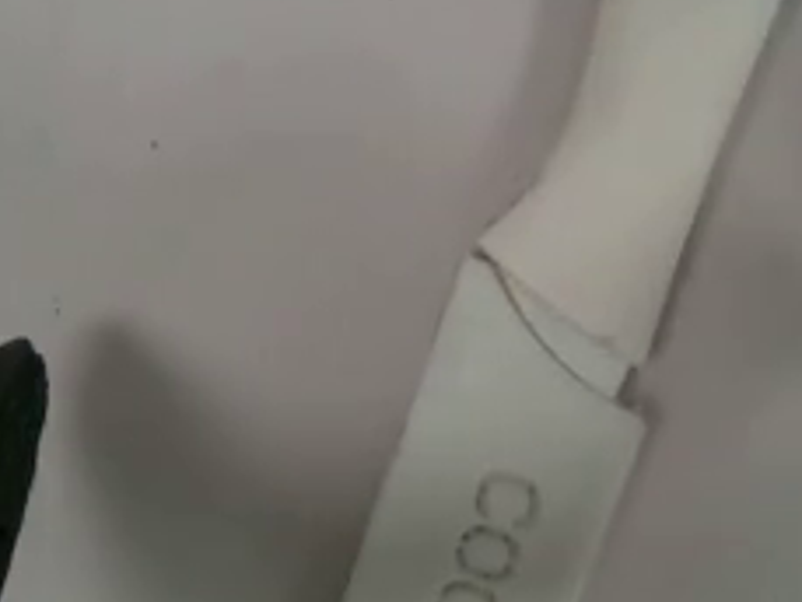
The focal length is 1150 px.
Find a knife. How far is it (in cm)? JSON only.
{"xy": [520, 446], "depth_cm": 13.2}
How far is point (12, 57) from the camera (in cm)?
13.1
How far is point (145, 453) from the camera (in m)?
0.140
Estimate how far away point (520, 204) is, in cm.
13.1
